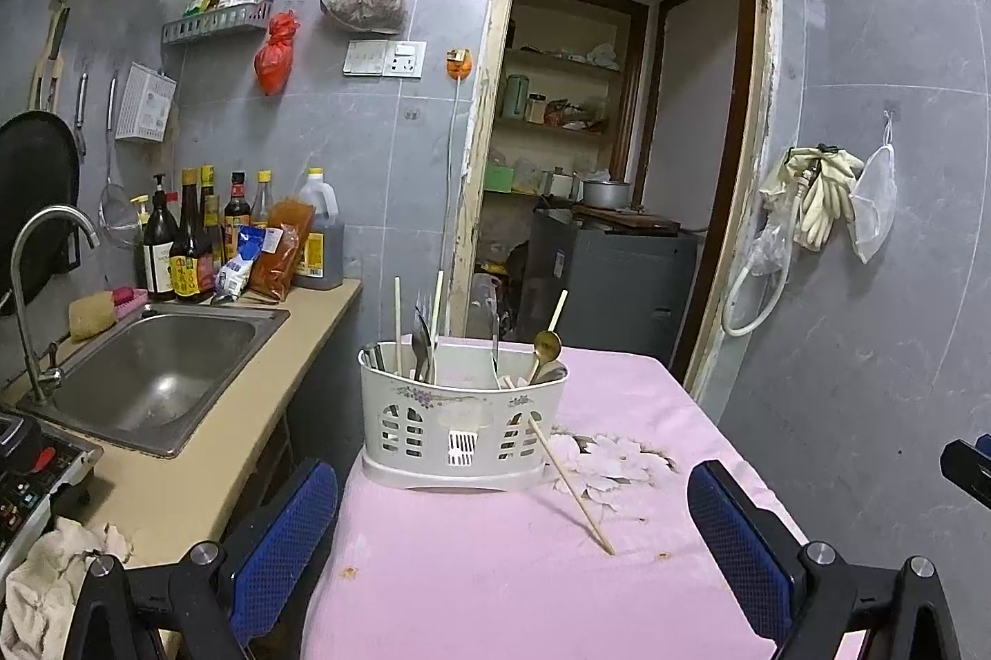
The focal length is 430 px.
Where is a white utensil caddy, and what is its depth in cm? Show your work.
Position in the image: (459, 432)
Opposite edges: (364, 414), (554, 417)
Span in the image = √((554 − 364)² + (417 − 414)²) = 190 px
Physical span ≈ 17.5 cm
Depth = focal length × physical span ÷ span in the image = 430 × 17.5 ÷ 190 = 39.6 cm
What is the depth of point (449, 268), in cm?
95.6
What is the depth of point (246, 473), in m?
0.356
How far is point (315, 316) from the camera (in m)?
0.706
